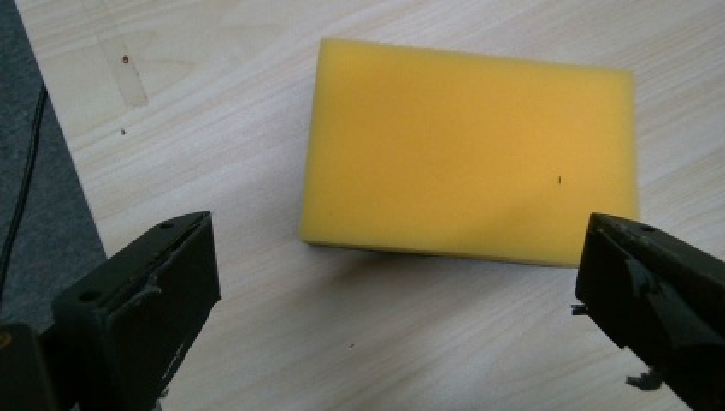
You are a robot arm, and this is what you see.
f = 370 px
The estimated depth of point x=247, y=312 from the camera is 14.6 centimeters.
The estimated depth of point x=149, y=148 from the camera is 15.6 centimeters.
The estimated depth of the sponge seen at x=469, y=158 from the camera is 12.4 centimeters.
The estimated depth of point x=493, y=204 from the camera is 12.1 centimeters.
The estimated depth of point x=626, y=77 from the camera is 13.2 centimeters.
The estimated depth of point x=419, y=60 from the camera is 12.9 centimeters.
